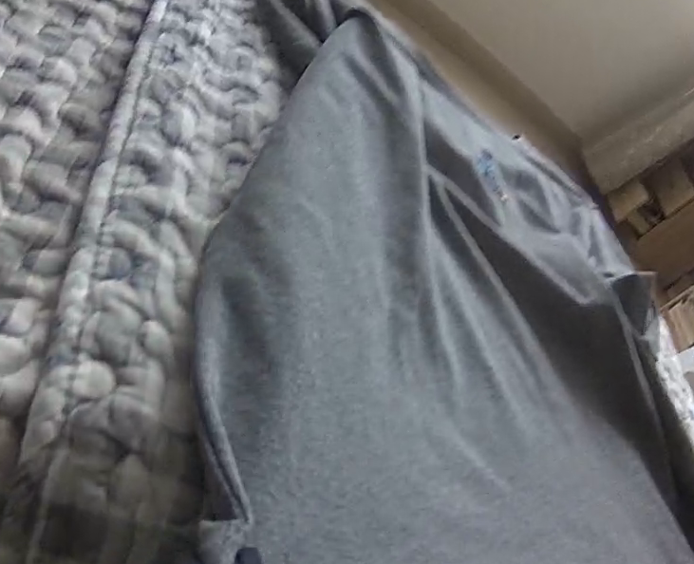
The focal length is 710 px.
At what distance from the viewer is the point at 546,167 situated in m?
0.672

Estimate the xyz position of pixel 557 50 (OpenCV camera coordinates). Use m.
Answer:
(0.803, -0.871, 2.488)

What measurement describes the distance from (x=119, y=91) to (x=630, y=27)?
255.0 centimetres

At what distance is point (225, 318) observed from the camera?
23.4 cm

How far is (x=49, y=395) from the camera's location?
0.603ft

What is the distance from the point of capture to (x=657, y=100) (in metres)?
2.571

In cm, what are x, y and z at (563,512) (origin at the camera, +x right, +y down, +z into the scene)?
(11.1, 10.9, 33.1)

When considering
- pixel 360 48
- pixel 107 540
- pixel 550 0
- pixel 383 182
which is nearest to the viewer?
pixel 107 540

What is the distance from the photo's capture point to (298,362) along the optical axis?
238 millimetres

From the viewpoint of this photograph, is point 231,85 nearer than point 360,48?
Yes

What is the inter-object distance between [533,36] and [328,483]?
2.540 m

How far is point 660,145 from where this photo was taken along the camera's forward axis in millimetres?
2476

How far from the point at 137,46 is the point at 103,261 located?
0.521ft

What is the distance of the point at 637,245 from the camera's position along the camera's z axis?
2627 mm

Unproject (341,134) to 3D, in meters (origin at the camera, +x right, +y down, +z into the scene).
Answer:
(-0.001, -0.072, 0.344)

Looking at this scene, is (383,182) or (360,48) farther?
(360,48)

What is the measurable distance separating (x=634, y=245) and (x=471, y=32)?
0.997 m

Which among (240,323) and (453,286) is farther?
(453,286)

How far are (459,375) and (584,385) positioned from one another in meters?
0.139

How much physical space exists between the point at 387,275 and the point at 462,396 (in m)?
0.065

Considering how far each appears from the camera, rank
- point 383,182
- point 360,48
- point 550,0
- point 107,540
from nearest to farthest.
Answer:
point 107,540 < point 383,182 < point 360,48 < point 550,0

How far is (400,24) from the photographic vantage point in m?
2.265

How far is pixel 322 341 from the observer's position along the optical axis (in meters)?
0.254
